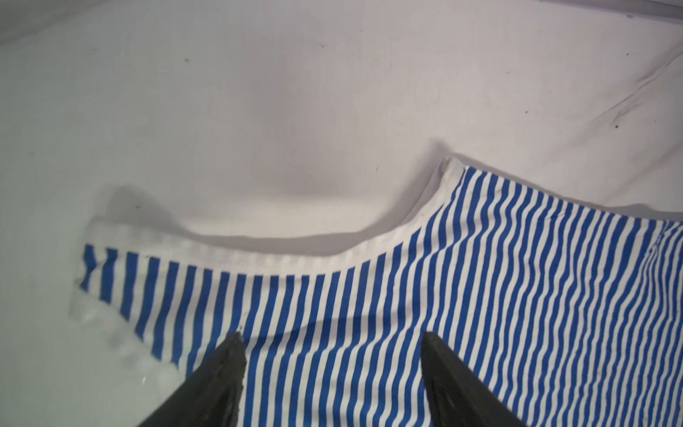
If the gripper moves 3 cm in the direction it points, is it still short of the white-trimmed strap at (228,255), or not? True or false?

true

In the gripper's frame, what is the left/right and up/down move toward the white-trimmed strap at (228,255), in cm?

left 6.5 cm, then up 0.1 cm

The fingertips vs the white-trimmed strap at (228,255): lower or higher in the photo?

lower

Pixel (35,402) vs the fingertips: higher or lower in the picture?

lower

